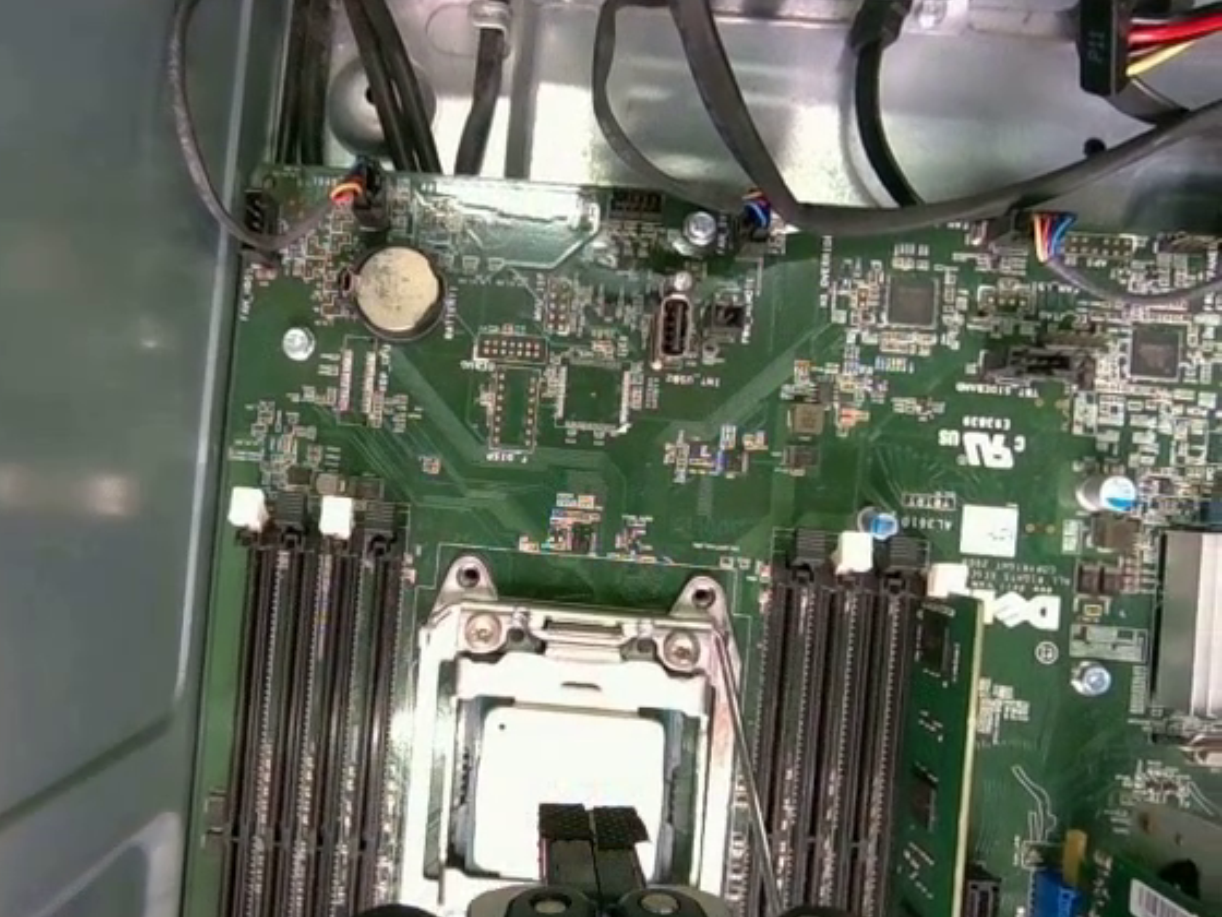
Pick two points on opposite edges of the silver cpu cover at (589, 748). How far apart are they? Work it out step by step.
Real size ≈ 7.5 cm
Edges: (413, 735), (731, 760)
Apparent size = √((731 - 413)² + (760 - 735)²) = 319 px
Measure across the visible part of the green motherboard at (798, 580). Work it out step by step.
Real size ≈ 22.5 cm
Edges: (214, 580), (1159, 580)
Apparent size = 1159 - 214 = 945 px
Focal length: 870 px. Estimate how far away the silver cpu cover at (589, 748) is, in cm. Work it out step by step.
Distance from the camera = focal length × real size / apparent size = 870 × 7.5 / 319 = 20.5 cm
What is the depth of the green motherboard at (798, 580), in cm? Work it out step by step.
Distance from the camera = focal length × real size / apparent size = 870 × 22.5 / 945 = 20.7 cm
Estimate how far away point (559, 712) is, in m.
0.198
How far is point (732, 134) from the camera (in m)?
0.162
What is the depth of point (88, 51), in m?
0.145
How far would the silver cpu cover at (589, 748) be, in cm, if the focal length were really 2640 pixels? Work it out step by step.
Distance from the camera = focal length × real size / apparent size = 2640 × 7.5 / 319 = 62.1 cm
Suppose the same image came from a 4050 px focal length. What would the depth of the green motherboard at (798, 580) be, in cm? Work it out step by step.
Distance from the camera = focal length × real size / apparent size = 4050 × 22.5 / 945 = 96.4 cm
